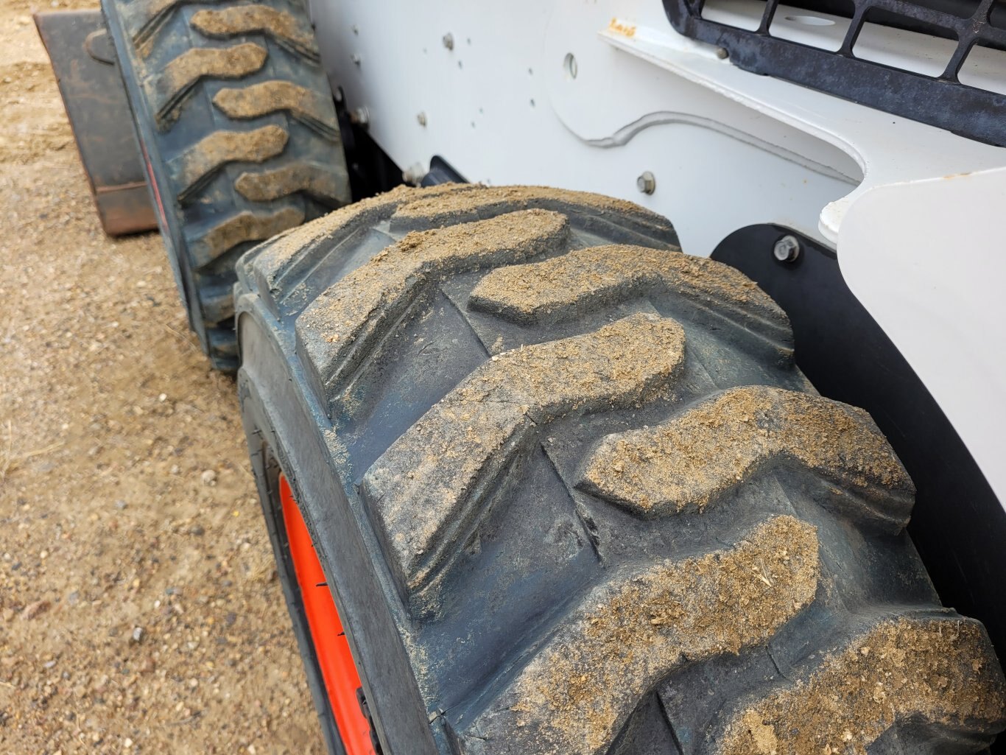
Query: Where along the depth axis is the spot at pixel (359, 367), counting from the camera? Round it. Don't use digits.
Result: eighty-three centimetres
Query: depth of the rusty metal plate at pixel (99, 117)
Round it. Don't use digits.
Result: one hundred ninety-seven centimetres
Query: Is it more than 40 centimetres from the camera to the spot at pixel (764, 190)?
Result: yes
Query: Quick one: depth of the spot at pixel (607, 404)? Round it. Don't use digits.
Result: seventy-six centimetres
Query: Looking at this photo, what's the depth of the spot at pixel (835, 622)? Round it. Don't use digits.
Result: seventy-one centimetres
